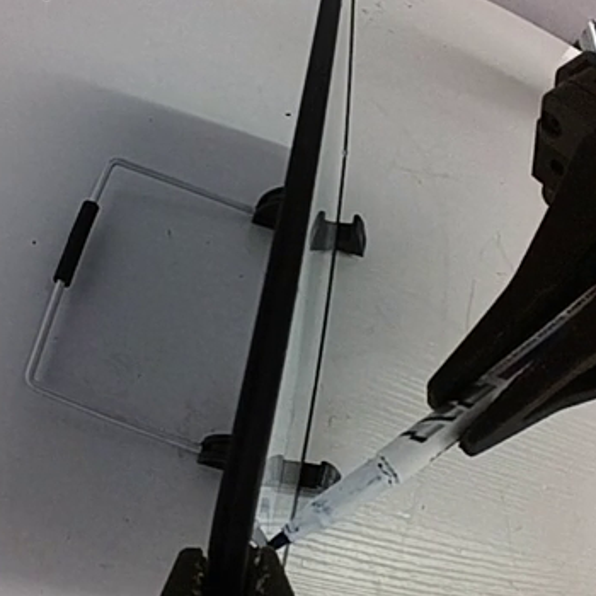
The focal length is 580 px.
Input: Which way is the marker at (x=441, y=428) from the fingertips, left or right, and how far, in cm? Roughly is fine. Number only. Count right as positive.
Output: 5
Input: Is the marker at (x=441, y=428) beyond where the jaws end up after a 8.3 centimetres advance along their pointing direction? Yes or no?
Output: no
